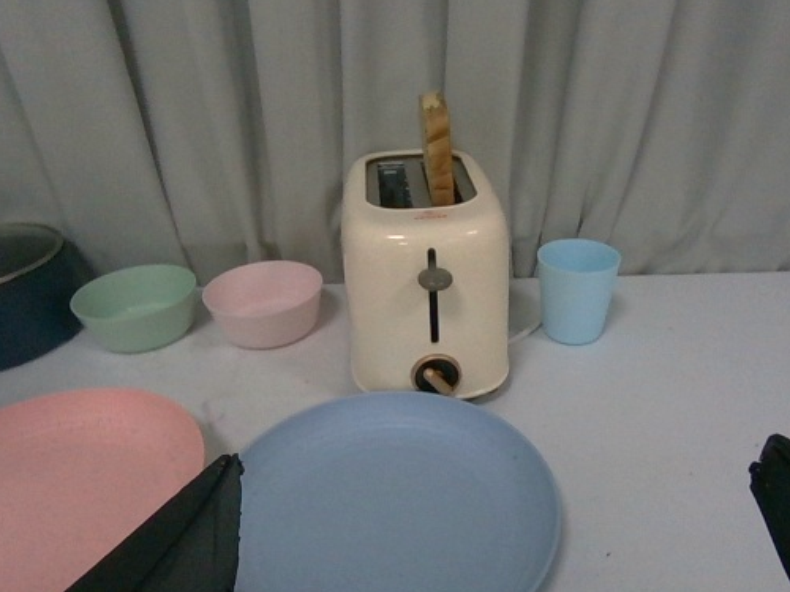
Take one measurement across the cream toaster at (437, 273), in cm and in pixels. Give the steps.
Actual size ≈ 12.5 cm
Edge pixels: (345, 273), (507, 273)
Apparent size = 507 - 345 = 162 px
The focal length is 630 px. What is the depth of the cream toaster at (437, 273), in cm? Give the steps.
Distance from the camera = focal length × actual size / apparent size = 630 × 12.5 / 162 = 48.6 cm
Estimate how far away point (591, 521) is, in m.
0.42
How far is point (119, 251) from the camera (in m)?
0.69
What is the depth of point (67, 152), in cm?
61.7
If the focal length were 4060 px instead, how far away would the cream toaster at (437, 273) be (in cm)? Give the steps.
Distance from the camera = focal length × actual size / apparent size = 4060 × 12.5 / 162 = 313.3 cm
